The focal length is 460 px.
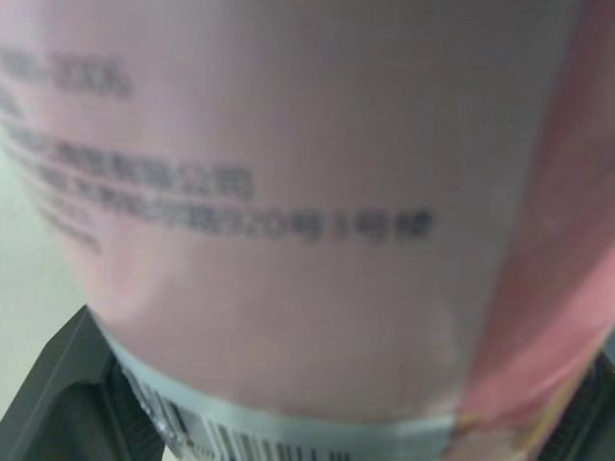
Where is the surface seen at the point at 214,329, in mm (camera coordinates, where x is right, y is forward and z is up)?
(-11, 54, -12)

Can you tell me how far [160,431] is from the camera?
2.58 inches

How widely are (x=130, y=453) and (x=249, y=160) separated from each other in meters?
0.050

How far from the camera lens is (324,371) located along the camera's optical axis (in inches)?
2.08

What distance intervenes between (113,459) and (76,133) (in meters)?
0.047

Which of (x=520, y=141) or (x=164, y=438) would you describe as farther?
(x=164, y=438)

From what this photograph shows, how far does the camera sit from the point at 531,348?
0.058 metres

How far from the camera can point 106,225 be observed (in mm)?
54

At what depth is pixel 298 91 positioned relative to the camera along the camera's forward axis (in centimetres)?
4.0

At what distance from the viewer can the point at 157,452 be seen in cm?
7.3

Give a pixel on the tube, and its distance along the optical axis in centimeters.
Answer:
(297,177), 4.3 centimeters

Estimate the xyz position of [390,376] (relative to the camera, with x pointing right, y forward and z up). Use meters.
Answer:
(0.010, 0.054, -0.017)

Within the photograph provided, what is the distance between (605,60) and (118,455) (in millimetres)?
78

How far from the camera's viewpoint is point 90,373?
61mm

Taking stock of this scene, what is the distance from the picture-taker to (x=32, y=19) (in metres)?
0.046

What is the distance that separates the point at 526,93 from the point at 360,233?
0.020 metres

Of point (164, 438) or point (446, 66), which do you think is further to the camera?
point (164, 438)

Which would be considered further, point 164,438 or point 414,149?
point 164,438
